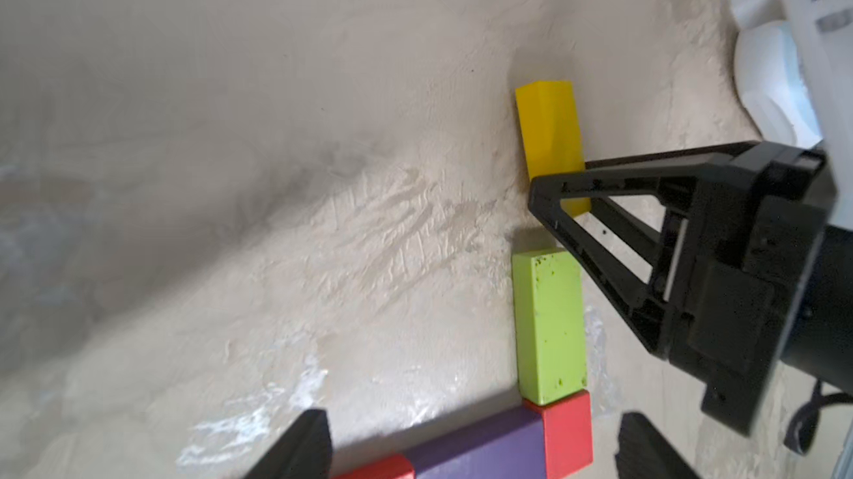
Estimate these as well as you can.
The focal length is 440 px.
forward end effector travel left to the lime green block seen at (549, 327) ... 8.3 centimeters.
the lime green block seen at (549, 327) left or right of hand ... Right.
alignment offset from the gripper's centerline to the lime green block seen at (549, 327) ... Right: 3.1 centimeters / down: 5.1 centimeters.
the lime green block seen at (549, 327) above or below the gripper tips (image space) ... Above.
